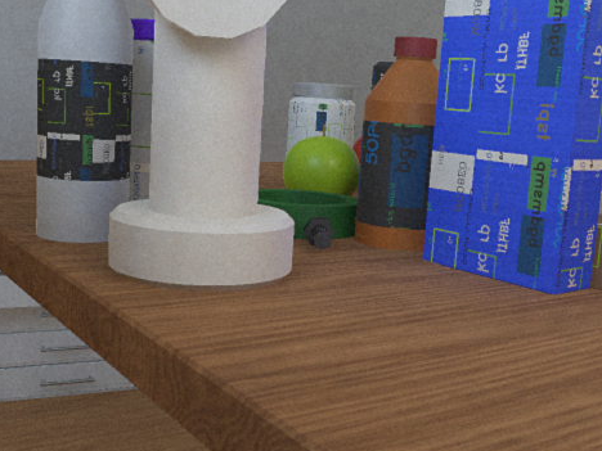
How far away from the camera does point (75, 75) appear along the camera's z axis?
1.645 feet

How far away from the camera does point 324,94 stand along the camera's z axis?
2.651 ft

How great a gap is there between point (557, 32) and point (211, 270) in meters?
0.229

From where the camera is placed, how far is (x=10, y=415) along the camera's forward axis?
2285mm

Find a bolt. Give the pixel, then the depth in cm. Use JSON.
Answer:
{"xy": [319, 231], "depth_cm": 53.0}

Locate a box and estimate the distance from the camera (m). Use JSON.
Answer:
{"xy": [522, 135], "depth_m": 0.464}

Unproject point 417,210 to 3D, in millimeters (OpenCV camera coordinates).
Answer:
(80, -11, 557)

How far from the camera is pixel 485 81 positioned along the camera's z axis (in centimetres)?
48.3

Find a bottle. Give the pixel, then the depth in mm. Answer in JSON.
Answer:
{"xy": [398, 149], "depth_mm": 551}

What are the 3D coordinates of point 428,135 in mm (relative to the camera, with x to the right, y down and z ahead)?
(87, -61, 549)

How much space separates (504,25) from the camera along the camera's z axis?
470 millimetres

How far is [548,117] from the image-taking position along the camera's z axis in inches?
17.74

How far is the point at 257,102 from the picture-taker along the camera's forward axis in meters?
0.436

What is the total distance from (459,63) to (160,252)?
8.74 inches

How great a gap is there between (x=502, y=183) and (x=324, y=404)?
9.73 inches

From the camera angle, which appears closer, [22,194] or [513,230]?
[513,230]

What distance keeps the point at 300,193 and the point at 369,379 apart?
1.224 feet

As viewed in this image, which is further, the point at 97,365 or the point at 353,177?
the point at 97,365

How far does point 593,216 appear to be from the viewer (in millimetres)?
467
